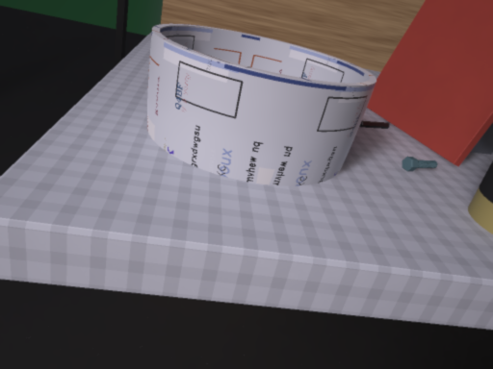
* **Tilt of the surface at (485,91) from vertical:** 15°
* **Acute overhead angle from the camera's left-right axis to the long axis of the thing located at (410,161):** 23°
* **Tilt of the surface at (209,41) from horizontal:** 89°
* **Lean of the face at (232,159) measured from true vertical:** 4°
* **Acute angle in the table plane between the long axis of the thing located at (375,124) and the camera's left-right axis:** 24°
